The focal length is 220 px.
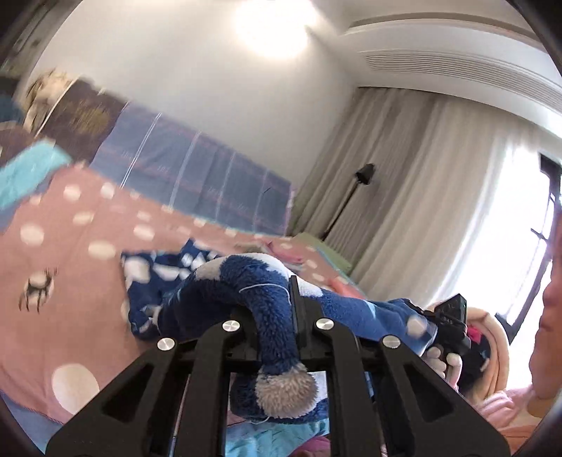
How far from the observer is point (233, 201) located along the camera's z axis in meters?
1.43

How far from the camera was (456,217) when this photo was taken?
107.9 centimetres

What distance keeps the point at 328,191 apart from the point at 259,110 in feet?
3.04

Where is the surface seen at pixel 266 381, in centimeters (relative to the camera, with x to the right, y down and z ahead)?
(-0.5, 5.8, 6.8)

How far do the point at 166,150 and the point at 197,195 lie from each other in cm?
34.8

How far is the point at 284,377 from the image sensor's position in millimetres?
68

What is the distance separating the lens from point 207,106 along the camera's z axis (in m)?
1.32

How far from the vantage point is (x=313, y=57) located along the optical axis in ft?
5.05

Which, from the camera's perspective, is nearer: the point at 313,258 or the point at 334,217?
the point at 313,258

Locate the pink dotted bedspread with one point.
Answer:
[88, 218]

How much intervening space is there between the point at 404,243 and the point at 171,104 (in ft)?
6.14

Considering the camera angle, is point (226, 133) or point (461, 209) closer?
point (461, 209)

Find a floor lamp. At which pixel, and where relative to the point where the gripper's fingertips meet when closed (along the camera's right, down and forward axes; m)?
[364,176], offset (0.616, -0.413, 1.317)

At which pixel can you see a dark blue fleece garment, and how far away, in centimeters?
(246, 281), 10.1 centimeters

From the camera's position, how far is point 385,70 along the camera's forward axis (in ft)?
4.63

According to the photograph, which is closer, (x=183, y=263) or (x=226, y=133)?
(x=183, y=263)

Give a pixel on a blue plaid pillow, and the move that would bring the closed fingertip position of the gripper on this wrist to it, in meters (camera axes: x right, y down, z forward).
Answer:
(197, 172), offset (-0.511, -0.385, 1.127)

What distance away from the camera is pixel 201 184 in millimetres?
1273

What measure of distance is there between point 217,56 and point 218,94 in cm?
32.9

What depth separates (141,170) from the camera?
1.01 meters

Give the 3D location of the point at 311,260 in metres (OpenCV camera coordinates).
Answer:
(0.191, 0.185, 1.239)
